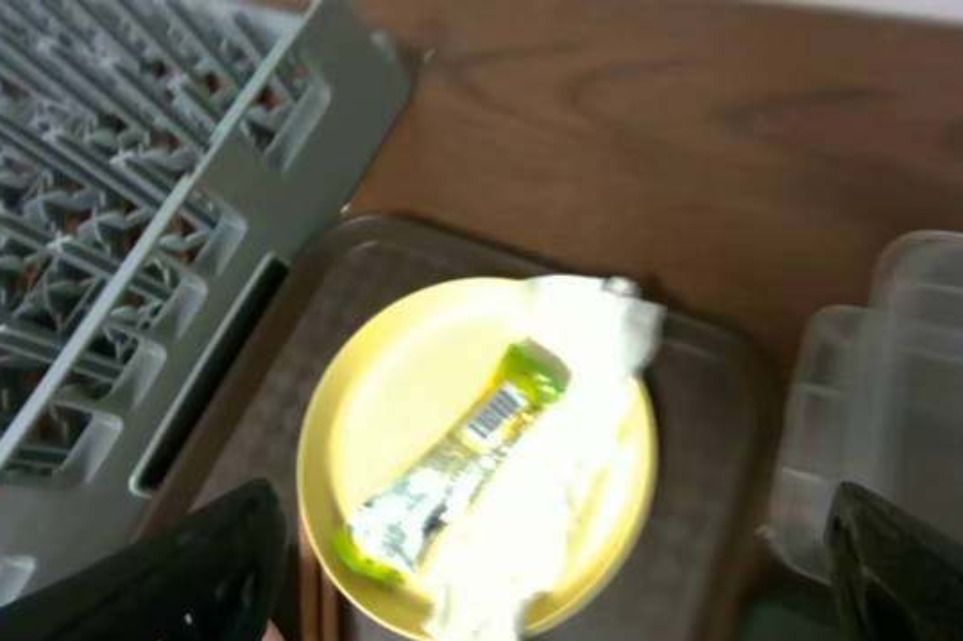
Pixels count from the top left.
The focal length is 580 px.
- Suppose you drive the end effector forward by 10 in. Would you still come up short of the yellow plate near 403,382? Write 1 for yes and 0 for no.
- 0
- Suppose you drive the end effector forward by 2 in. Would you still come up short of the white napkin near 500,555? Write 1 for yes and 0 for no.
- 1
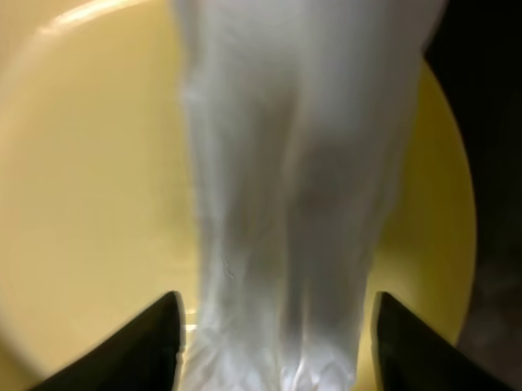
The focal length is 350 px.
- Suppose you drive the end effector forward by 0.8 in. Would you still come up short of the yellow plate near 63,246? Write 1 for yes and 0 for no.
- 1
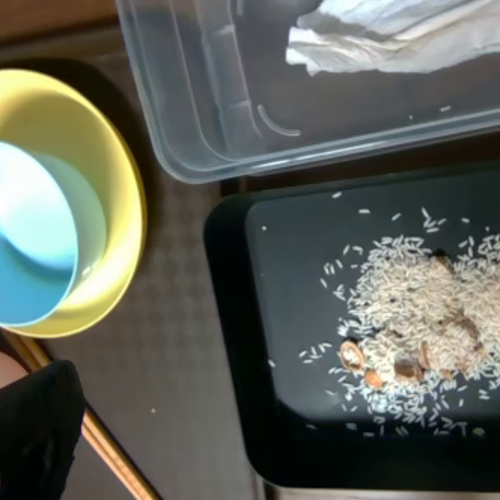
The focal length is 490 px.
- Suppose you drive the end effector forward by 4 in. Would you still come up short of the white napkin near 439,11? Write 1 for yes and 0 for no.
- 1
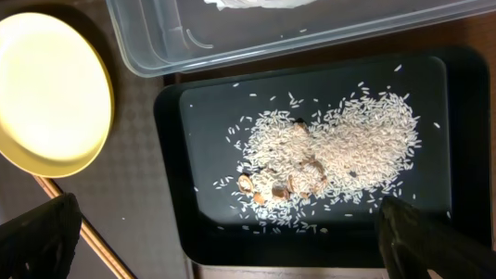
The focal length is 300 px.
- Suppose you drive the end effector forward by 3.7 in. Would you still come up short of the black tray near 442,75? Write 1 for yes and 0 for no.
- 1
